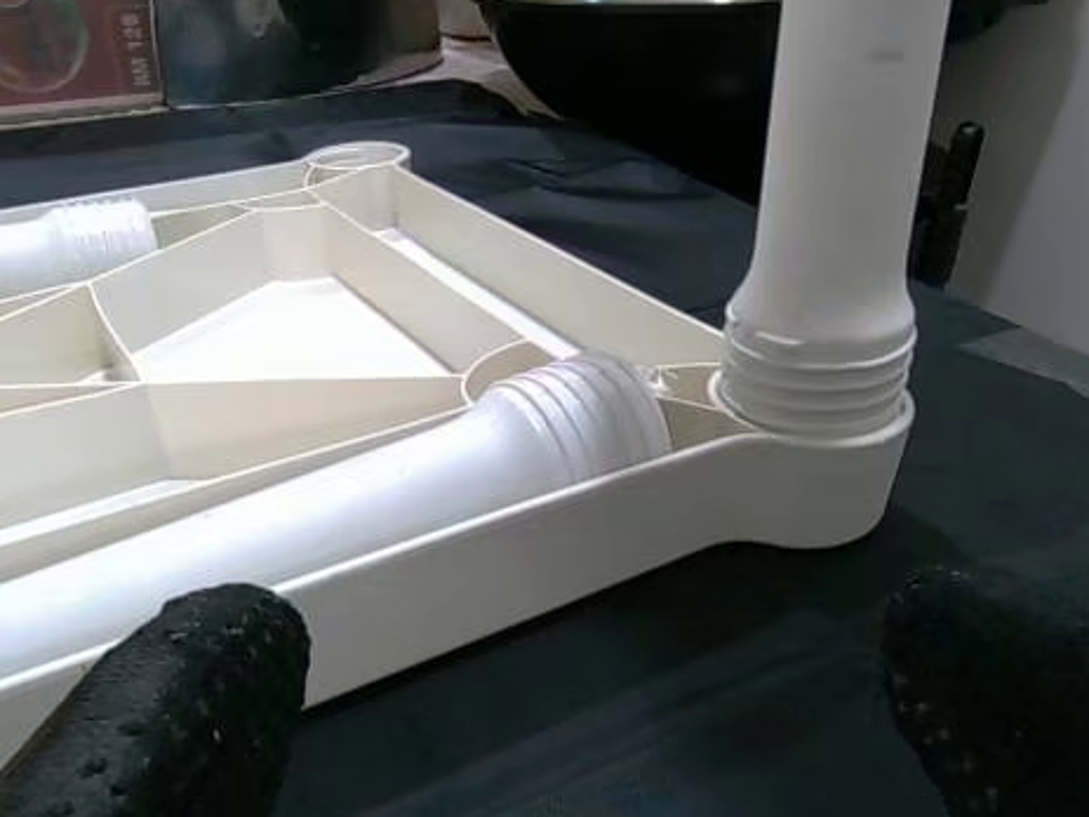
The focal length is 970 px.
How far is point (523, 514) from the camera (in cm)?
21.1
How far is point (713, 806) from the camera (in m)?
0.19
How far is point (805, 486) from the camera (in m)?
0.24
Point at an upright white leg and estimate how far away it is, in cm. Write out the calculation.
Location: (836, 154)
Opposite edges: (760, 190), (914, 207)
Size in pixels = sqrt((914 - 760)^2 + (207 - 190)^2) = 155 px
True size ≈ 3.7 cm
Depth = focal length * true size / size in pixels = 970 * 3.7 / 155 = 23.2 cm
